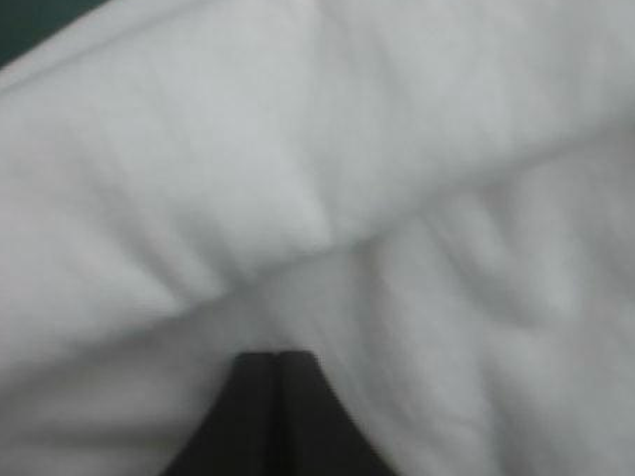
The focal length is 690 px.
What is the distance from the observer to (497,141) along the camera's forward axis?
11.3cm

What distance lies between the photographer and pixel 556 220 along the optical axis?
0.13 meters

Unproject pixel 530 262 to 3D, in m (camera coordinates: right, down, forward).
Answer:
(0.037, 0.004, 0.126)

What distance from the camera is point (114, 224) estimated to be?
0.337ft

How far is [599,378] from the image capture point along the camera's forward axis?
0.13 m

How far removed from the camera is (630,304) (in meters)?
0.13

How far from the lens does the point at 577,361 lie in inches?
5.06

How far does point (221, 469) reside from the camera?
0.264ft

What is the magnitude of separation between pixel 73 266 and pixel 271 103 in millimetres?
38

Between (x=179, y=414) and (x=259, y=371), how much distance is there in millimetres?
21

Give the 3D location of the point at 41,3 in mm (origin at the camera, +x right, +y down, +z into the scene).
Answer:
(-44, -37, 108)

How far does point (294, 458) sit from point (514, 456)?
58 millimetres

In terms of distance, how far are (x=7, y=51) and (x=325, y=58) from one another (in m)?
0.05

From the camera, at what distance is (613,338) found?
130mm

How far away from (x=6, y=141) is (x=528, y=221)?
0.288 feet

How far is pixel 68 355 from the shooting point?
105mm

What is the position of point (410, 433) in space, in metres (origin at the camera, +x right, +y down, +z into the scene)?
(0.016, 0.034, 0.124)

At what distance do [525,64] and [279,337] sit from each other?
6.0 centimetres
